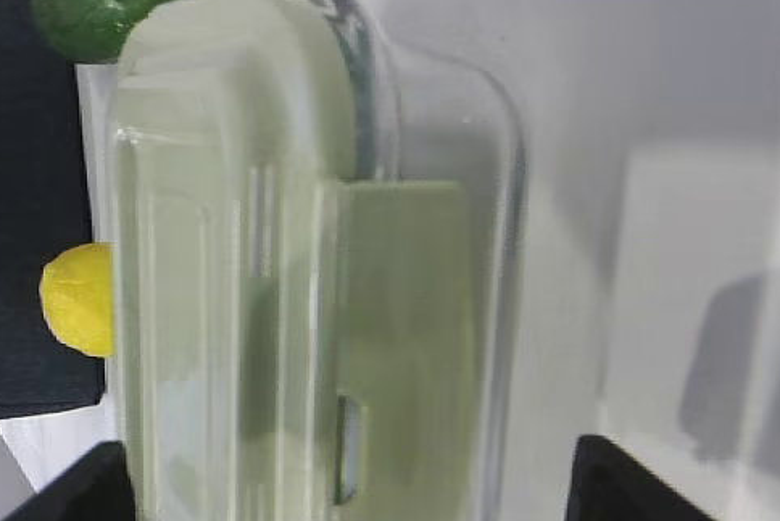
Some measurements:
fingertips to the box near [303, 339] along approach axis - 1.5 cm
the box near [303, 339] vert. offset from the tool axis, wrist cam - 1.9 cm up
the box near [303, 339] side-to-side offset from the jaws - 0.6 cm left
